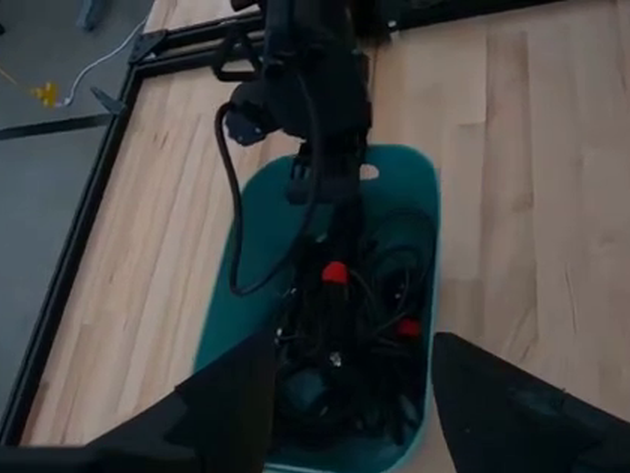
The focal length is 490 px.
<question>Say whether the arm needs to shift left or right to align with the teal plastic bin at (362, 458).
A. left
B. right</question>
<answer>B.</answer>
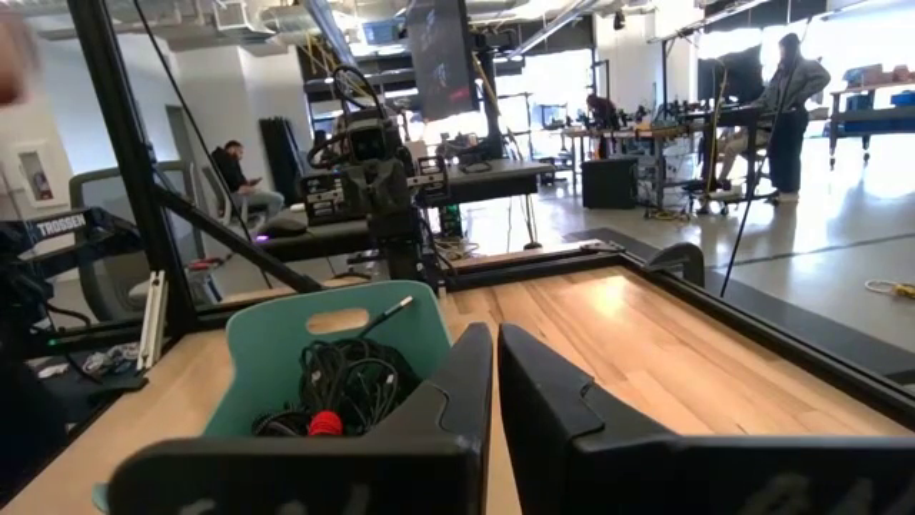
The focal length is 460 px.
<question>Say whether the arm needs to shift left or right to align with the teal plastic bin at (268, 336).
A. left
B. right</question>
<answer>A.</answer>
